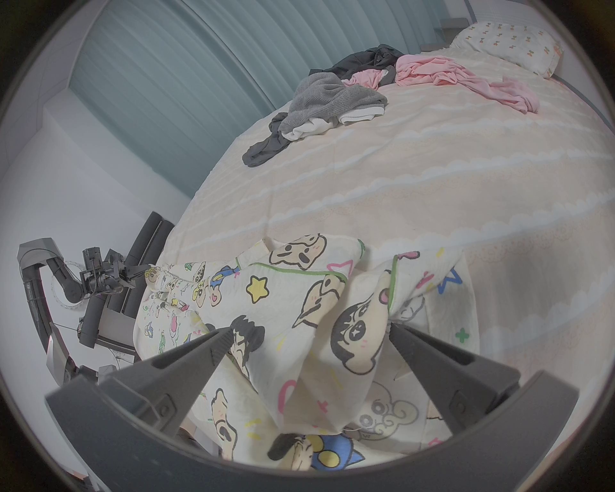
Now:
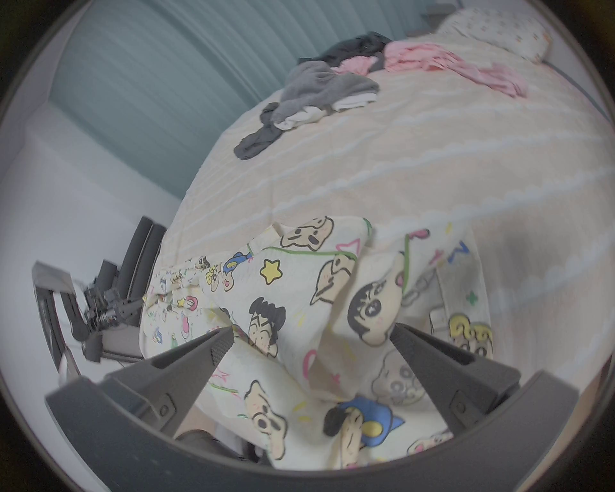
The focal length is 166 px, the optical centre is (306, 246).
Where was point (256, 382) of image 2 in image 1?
[220, 391]
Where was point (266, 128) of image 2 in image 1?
[273, 137]
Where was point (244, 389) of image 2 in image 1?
[211, 396]
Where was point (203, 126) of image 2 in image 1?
[217, 129]
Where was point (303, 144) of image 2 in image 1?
[306, 156]
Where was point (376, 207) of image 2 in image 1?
[370, 225]
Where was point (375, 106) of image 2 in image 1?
[381, 120]
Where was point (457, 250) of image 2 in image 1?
[448, 279]
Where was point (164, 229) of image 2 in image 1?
[172, 225]
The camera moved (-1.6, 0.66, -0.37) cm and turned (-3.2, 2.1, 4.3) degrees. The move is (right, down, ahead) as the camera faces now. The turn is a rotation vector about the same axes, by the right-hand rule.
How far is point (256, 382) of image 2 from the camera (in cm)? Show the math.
Match in image 1: (220, 391)
Lens distortion: too large to triangulate
Depth by eye ≈ 8.2 cm
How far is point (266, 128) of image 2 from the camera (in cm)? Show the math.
Match in image 1: (273, 137)
Lens distortion: too large to triangulate
Depth by eye ≈ 34.1 cm
